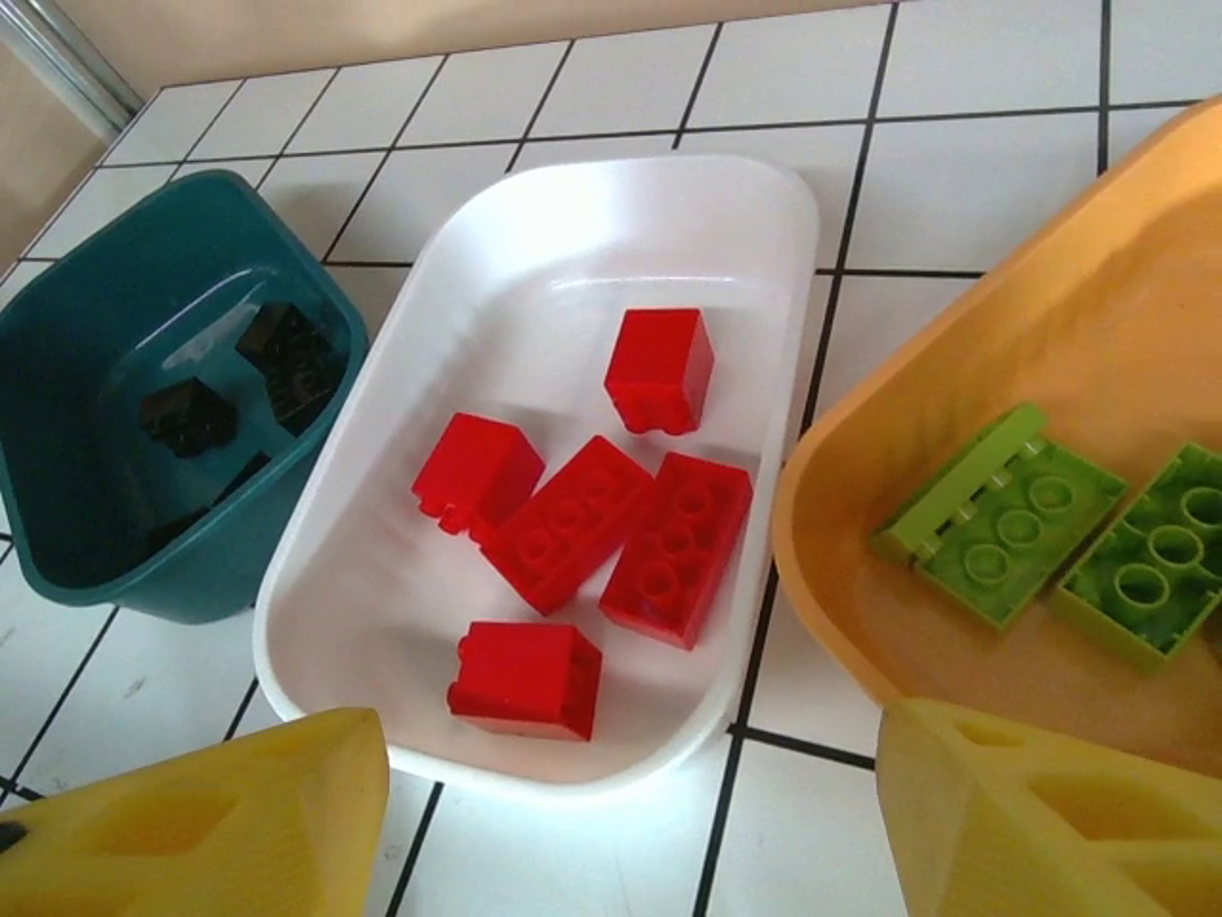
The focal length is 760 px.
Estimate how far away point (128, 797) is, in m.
0.07
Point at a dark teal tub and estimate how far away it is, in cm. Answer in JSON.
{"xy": [146, 310], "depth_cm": 43.8}
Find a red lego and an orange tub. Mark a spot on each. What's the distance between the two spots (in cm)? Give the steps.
Red lego: at (659, 593), depth ≈ 25.4 cm
Orange tub: at (1096, 323), depth ≈ 27.3 cm
Difference across the image ≈ 18.7 cm
Depth difference = 27.3 - 25.4 = 1.9 cm
Total distance = sqrt(difference across the image^2 + depth difference^2) = sqrt(18.7^2 + 1.9^2) = 18.8 cm
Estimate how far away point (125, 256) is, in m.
0.42
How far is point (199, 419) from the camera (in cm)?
36.9
